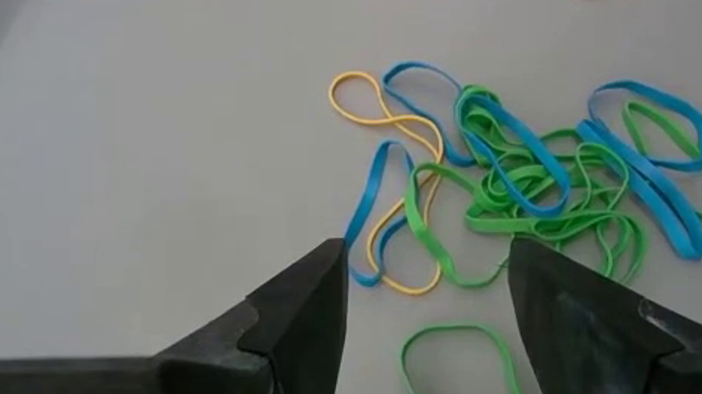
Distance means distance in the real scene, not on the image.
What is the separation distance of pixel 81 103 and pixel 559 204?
27.0 centimetres

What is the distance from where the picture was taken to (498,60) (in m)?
0.273

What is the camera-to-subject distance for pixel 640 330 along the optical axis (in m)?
0.062

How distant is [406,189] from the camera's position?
24.3 cm

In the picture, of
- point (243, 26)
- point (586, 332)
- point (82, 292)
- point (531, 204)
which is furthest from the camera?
point (243, 26)

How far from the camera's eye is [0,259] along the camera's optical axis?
0.251m

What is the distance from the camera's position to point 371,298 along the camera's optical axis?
22.3 centimetres

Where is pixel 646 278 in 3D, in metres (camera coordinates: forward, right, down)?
(0.213, 0.136, 0.038)

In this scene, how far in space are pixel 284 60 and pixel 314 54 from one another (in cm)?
1.8

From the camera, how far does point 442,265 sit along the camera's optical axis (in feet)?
0.731

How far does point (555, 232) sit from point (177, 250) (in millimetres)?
182

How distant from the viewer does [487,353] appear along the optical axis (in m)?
0.207

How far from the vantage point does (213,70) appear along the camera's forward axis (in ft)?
0.950

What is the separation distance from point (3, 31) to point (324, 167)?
238mm

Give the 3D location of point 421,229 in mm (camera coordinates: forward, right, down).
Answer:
(227, 34, 15)

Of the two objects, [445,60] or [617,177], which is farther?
[445,60]

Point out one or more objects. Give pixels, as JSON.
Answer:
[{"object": "green band", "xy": [461, 370]}]

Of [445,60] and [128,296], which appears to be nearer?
[128,296]
